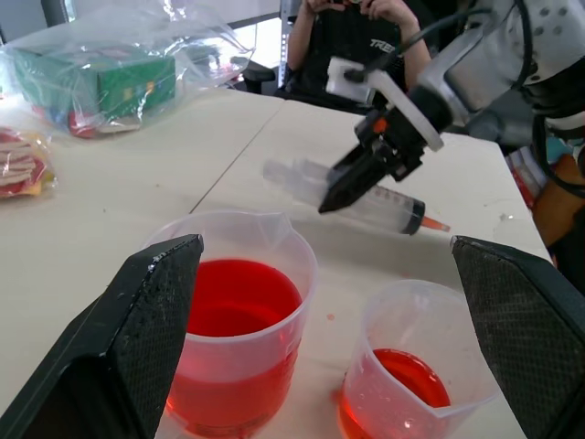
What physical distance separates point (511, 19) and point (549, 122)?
0.099 meters

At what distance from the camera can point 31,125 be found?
0.481m

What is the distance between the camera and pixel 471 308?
0.093 metres

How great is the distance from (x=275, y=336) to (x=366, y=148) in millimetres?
201

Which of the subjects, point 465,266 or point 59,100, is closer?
point 465,266

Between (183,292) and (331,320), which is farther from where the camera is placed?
(331,320)

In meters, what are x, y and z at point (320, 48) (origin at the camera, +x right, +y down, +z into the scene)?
(0.080, -0.505, 1.047)

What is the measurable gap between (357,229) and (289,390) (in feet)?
0.595

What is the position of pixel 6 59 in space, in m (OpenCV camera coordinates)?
(-0.374, -0.212, 0.465)

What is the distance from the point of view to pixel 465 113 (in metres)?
0.283

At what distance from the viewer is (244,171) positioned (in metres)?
0.456

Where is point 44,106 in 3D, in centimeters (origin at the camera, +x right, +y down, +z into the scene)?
(-33.1, -15.4, 47.4)

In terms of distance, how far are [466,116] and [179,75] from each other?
44.9cm

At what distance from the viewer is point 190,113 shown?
581mm

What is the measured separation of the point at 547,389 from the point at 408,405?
10.9cm

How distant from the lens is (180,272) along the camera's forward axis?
84mm

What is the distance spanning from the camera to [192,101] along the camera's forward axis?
0.616m

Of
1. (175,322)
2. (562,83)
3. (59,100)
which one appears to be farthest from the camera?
(59,100)

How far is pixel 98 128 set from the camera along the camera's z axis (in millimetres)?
466

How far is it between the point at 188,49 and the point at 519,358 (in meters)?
0.620

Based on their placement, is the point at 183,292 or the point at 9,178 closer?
the point at 183,292

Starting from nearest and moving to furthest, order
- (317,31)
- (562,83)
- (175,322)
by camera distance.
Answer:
(175,322) → (562,83) → (317,31)

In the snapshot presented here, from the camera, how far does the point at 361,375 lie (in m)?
0.185
